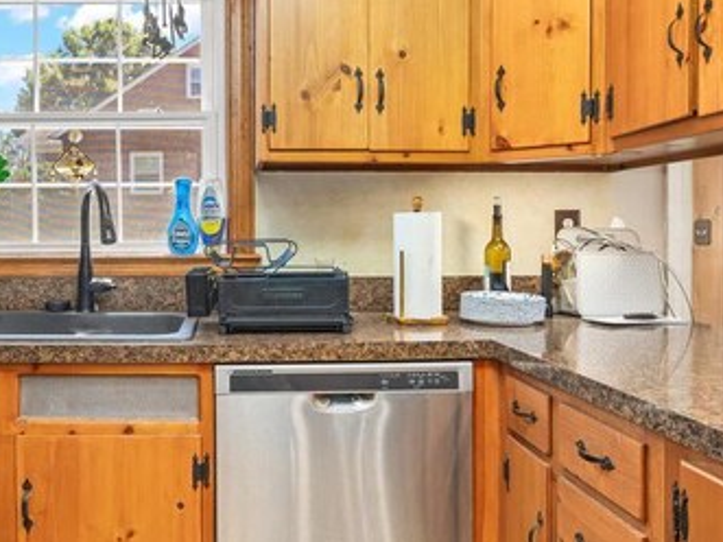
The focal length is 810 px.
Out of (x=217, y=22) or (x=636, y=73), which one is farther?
(x=217, y=22)

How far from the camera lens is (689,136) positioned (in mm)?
1936

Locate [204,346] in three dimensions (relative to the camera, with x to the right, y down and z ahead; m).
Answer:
(-0.37, 0.18, 1.89)

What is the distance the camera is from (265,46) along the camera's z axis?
90.2 inches

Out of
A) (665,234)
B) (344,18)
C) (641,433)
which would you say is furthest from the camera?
(665,234)

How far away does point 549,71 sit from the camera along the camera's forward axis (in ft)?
7.53

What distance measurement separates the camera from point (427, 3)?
7.71ft

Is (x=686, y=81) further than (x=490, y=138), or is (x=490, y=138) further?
(x=490, y=138)

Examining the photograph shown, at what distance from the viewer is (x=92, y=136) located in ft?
8.69

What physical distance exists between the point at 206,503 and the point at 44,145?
4.57ft

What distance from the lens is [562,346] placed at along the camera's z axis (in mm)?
1935

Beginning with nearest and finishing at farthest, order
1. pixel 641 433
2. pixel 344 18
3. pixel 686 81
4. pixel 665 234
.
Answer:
pixel 641 433, pixel 686 81, pixel 344 18, pixel 665 234

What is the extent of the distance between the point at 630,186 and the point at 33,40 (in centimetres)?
203

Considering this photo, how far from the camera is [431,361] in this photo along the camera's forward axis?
2.00m

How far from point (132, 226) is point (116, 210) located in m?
0.07

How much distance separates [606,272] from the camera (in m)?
2.44

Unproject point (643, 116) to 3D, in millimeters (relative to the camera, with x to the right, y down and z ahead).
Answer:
(662, -371, 2064)

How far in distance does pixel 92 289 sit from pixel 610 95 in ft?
5.12

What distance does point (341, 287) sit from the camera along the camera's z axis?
212 cm

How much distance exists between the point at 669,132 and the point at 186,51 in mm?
1531

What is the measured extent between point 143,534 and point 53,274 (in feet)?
3.16

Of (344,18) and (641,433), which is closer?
(641,433)

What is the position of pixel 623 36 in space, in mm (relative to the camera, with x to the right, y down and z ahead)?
(645, -591, 2150)
